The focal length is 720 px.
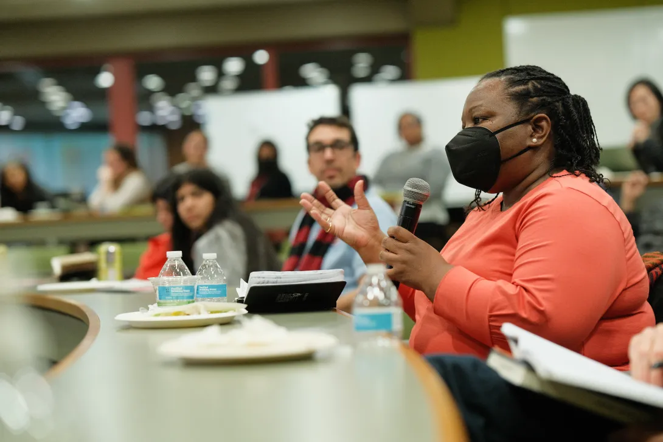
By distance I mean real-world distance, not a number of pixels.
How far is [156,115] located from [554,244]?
28.4ft

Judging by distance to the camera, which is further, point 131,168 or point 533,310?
point 131,168

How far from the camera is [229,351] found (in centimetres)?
117

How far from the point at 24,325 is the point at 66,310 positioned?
5.57ft

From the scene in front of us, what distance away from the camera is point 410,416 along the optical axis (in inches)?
33.2

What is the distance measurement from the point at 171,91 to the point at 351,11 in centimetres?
266

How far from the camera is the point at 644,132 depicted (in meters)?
5.34

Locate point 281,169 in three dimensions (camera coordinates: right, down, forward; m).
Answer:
(-0.48, -0.50, 6.90)

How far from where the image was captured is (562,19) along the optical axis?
27.3ft

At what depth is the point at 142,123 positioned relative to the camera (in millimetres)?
9266

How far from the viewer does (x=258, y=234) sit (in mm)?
3441

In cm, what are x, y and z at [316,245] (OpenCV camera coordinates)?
(-6, 11, 303)

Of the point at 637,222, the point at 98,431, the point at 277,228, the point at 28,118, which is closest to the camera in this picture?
the point at 98,431

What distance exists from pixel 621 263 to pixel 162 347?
95 centimetres

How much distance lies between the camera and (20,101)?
9.80m

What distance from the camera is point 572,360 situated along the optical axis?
44.9 inches

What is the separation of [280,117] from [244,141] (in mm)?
525

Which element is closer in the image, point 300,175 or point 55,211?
point 55,211

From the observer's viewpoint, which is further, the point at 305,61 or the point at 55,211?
the point at 305,61

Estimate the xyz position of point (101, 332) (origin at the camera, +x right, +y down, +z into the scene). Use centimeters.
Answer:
(-53, 26, 165)

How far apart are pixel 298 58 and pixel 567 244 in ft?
25.5

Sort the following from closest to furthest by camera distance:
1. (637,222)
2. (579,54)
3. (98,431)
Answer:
(98,431), (637,222), (579,54)

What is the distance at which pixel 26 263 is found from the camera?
1.06 meters
